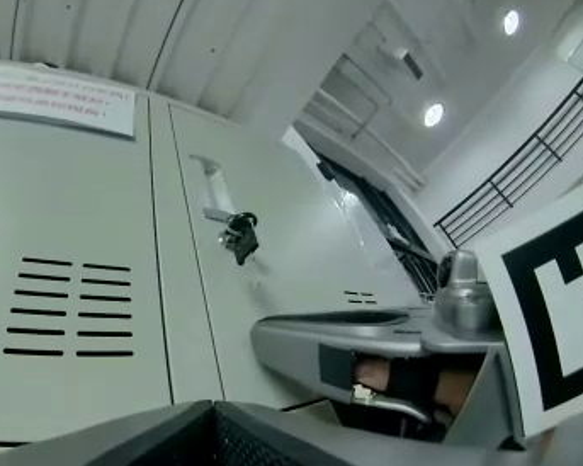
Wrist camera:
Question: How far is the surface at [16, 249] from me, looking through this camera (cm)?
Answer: 9.2 cm

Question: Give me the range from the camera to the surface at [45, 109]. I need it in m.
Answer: 0.176 m

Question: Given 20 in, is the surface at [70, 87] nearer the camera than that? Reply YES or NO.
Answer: YES

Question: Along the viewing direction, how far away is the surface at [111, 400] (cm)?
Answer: 8.2 cm

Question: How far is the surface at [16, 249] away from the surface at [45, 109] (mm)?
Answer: 186 mm

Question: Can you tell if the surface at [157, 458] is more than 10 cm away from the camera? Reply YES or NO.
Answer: NO

